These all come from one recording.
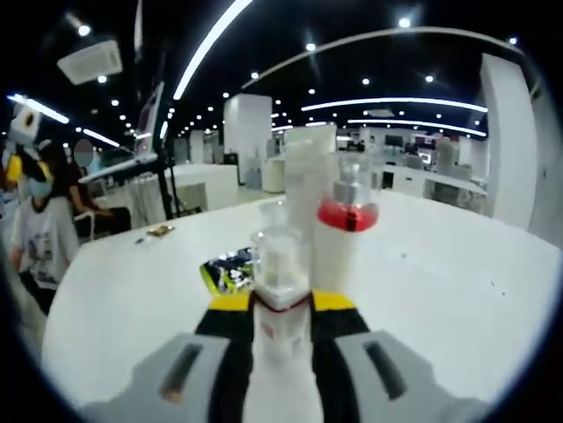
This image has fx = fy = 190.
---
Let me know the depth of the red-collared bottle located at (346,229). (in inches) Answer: 4.2
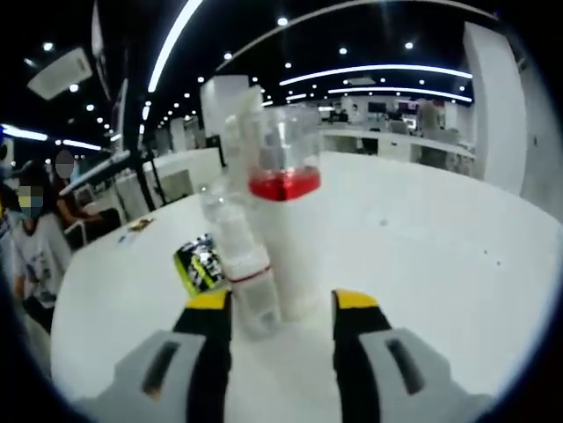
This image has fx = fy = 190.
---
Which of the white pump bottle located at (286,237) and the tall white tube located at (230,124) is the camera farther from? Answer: tall white tube
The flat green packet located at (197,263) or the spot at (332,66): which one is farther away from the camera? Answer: spot at (332,66)
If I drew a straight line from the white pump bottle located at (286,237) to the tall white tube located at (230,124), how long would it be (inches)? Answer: 3.8
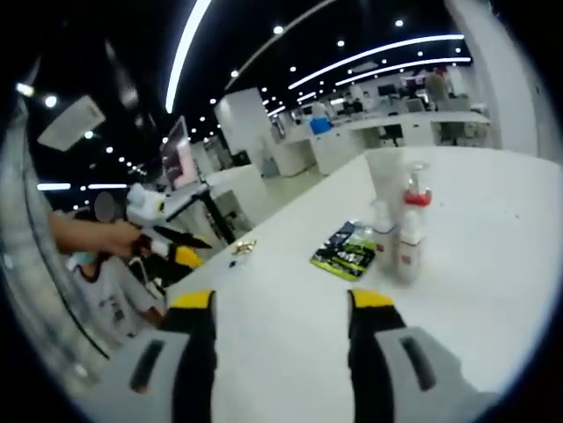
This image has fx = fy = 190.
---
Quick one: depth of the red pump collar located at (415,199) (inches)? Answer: 7.1
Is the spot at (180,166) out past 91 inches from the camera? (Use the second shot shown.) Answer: No
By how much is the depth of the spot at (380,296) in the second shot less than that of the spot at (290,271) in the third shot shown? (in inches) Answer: 7.7
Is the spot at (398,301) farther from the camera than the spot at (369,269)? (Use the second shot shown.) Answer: No
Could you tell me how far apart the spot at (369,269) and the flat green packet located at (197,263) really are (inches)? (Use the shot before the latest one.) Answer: 8.7
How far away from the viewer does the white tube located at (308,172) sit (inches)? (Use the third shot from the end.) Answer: 5.6
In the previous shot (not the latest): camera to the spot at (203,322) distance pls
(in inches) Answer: 2.5
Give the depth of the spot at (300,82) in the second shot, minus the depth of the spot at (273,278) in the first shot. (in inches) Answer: 181.6
